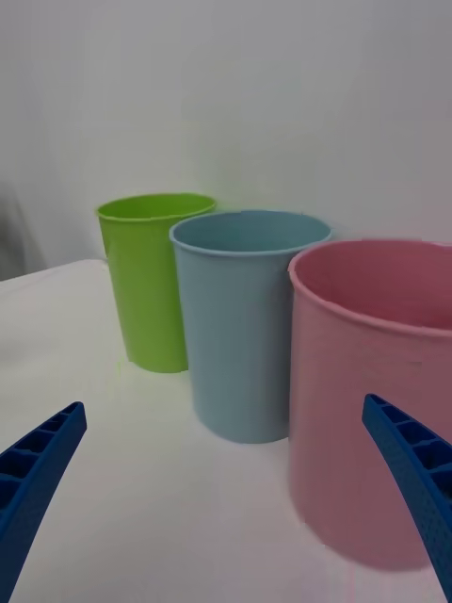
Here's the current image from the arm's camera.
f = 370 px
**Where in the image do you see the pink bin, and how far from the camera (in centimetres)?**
(339, 433), 25.3 centimeters

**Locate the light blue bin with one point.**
(241, 320)

